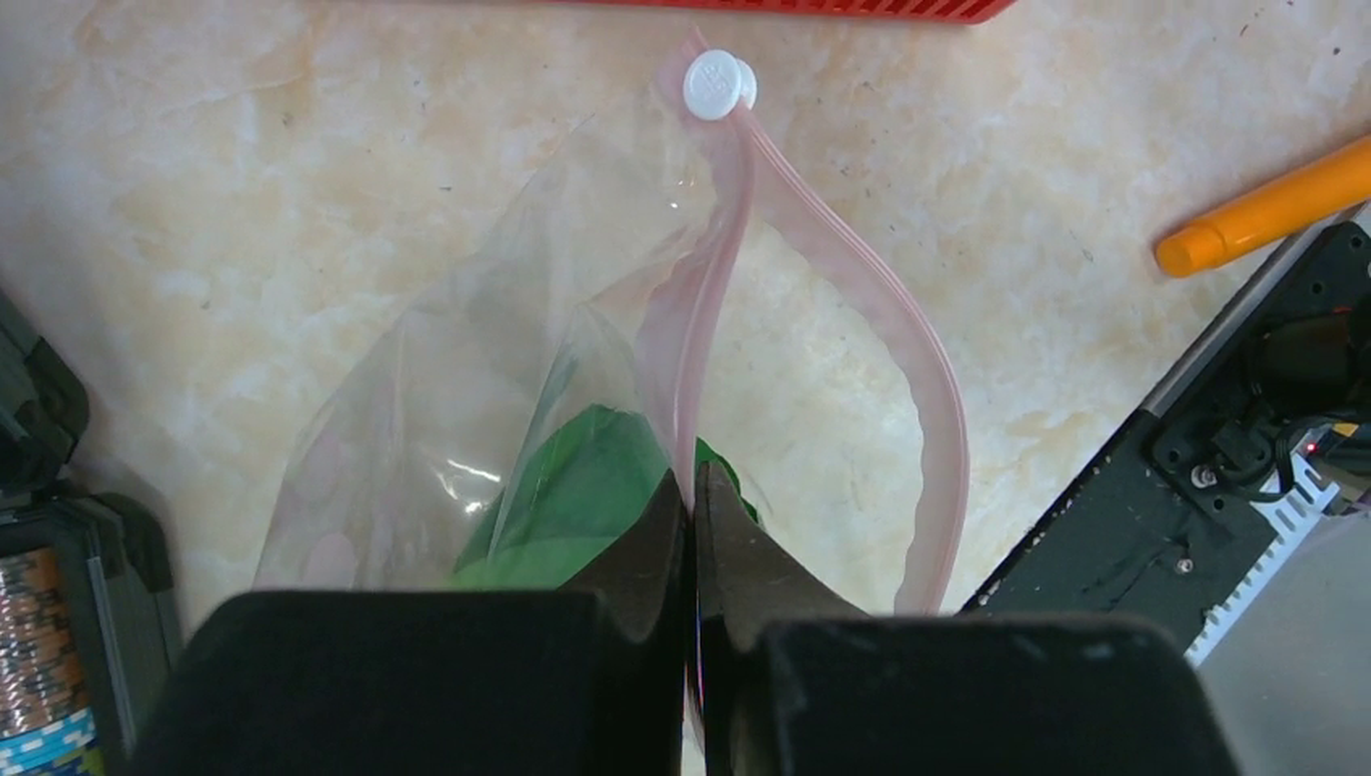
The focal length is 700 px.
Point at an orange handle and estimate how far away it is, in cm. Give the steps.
Pixel: (1326, 186)
Edges: (1259, 189), (1282, 237)
Apparent size = √((1282 - 1259)² + (237 - 189)²) = 53 px
Actual size ≈ 3.1 cm
Depth = focal length · actual size / apparent size = 700 · 3.1 / 53 = 40.9 cm
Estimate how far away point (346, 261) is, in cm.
35.1
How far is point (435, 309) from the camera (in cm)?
35.7
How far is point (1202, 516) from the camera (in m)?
0.41
